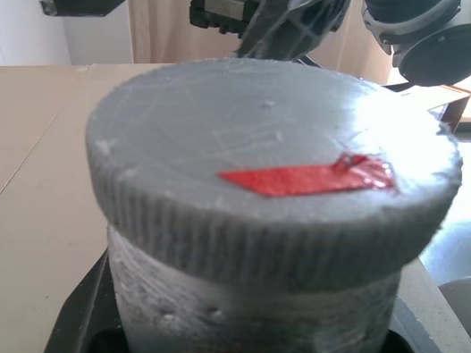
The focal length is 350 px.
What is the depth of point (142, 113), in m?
0.064
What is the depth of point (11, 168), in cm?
36.0
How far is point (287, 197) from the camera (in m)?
0.049
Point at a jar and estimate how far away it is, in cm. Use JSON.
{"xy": [257, 332], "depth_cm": 5.7}
